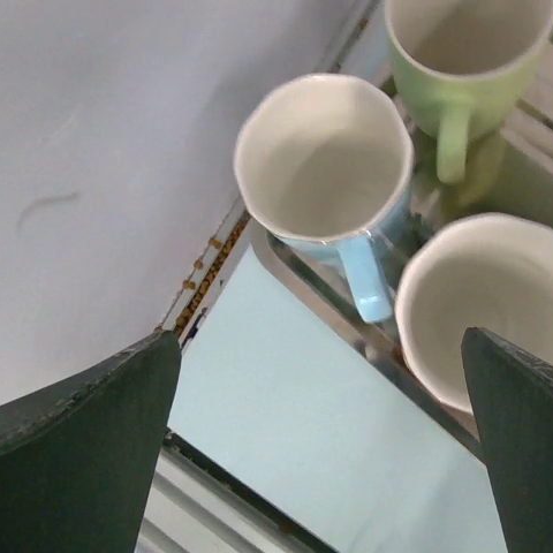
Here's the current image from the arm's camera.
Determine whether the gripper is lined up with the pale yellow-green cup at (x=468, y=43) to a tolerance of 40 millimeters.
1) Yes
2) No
2) No
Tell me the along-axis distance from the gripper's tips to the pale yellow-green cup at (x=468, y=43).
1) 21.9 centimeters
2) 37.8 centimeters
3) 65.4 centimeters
1) 21.9 centimeters
